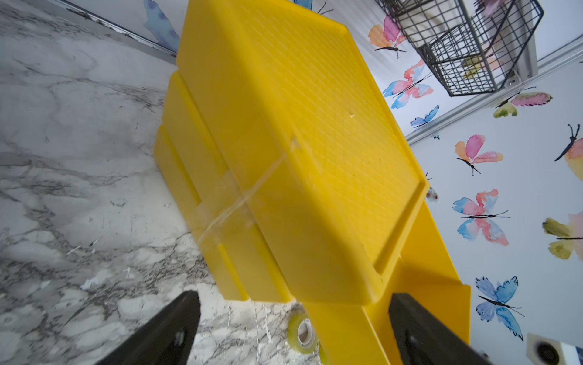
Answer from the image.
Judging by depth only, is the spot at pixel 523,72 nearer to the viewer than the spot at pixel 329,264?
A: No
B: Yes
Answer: A
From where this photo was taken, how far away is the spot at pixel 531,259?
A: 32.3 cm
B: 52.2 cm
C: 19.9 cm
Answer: B
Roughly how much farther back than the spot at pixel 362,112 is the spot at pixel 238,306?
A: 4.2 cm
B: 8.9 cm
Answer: B
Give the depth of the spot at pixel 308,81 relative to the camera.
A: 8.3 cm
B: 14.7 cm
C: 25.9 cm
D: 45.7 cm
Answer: B
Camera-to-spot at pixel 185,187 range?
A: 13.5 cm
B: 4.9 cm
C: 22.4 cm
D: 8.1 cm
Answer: C
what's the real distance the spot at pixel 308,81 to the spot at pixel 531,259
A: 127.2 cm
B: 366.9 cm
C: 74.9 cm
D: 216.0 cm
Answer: C
